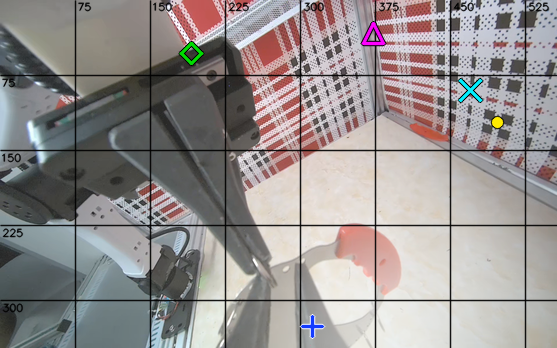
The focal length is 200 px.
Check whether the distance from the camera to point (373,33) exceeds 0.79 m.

no

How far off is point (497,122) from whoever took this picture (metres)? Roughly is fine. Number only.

0.40

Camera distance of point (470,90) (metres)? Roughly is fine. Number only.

0.42

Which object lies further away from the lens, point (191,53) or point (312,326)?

point (191,53)

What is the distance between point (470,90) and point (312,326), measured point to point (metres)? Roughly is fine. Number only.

0.57

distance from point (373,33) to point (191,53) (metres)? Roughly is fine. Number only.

0.67

